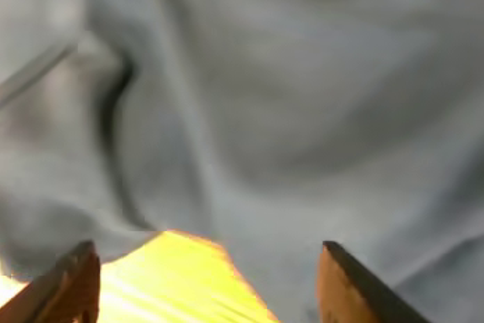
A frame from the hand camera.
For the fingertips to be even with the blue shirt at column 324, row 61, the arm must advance 0.110 metres.
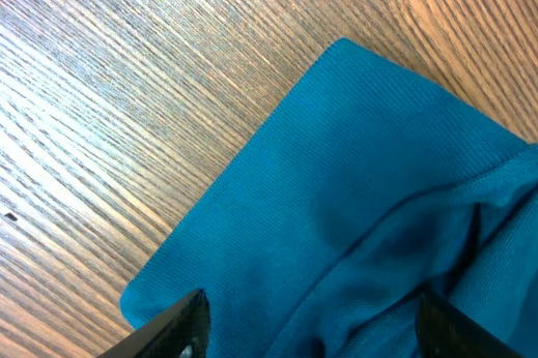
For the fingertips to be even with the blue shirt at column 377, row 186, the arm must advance 0.055 metres.
